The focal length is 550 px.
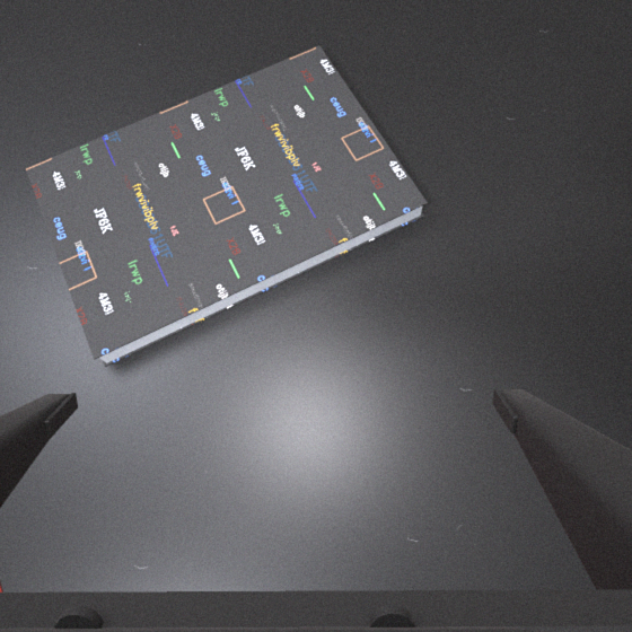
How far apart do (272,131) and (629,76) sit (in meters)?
0.264

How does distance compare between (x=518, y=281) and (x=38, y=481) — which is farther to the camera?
(x=518, y=281)

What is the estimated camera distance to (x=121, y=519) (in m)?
0.310

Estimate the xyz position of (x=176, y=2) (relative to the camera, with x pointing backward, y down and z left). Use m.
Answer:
(-0.456, -0.258, 0.115)

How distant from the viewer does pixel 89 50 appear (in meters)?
0.442

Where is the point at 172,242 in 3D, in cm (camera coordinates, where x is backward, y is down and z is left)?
(-35.4, -4.7, 9.2)

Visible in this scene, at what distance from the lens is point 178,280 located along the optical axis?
13.52 inches

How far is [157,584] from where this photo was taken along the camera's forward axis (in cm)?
29.6

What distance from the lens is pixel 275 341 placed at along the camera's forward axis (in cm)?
34.3

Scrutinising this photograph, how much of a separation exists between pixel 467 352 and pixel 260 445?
135 millimetres

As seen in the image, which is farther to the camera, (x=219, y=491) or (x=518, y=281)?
(x=518, y=281)

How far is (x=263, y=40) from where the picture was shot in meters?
0.436

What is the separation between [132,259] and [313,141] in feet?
0.471

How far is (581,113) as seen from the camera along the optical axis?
39.4 cm

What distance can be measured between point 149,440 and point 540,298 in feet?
0.828

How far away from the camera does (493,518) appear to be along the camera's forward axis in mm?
299

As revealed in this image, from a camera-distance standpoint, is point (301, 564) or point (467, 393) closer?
point (301, 564)
